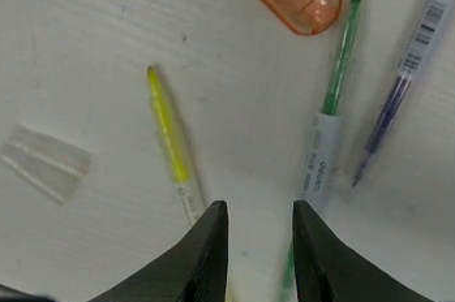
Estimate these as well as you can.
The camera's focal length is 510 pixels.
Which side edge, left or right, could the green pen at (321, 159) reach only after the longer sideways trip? left
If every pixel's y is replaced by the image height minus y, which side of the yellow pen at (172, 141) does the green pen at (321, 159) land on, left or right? right
